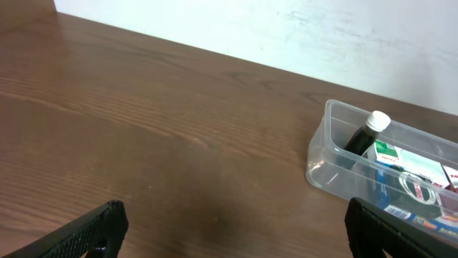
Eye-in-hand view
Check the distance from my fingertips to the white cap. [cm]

35.6 cm

